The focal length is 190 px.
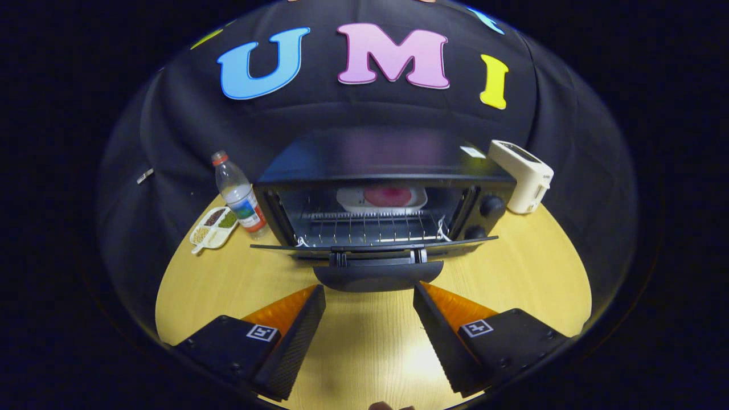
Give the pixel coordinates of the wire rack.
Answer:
(367, 226)

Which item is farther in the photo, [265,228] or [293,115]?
[293,115]

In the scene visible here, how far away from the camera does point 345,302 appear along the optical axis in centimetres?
24.3

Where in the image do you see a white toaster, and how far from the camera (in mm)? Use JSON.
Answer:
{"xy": [521, 176], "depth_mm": 349}

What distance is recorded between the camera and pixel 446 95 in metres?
0.468

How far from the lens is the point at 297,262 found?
294 millimetres

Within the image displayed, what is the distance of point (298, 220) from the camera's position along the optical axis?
0.886 ft

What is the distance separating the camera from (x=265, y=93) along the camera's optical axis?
0.397m

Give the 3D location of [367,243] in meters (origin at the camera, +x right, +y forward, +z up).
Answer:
(-0.003, 0.276, -0.053)

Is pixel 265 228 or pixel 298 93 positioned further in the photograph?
pixel 298 93

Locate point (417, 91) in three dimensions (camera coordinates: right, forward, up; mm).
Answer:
(152, 461, 441)

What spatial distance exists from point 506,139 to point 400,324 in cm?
86.9

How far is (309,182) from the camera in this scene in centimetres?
18.6

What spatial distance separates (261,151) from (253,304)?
22.03 inches

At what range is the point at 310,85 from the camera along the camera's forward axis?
0.412m

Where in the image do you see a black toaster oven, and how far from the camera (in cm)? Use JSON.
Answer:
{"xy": [387, 170], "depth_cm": 19.7}

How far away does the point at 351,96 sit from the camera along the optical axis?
1.514ft

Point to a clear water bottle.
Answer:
[240, 197]

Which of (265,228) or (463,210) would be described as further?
(265,228)

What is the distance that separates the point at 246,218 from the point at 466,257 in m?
0.410

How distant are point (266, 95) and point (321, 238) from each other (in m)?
0.545
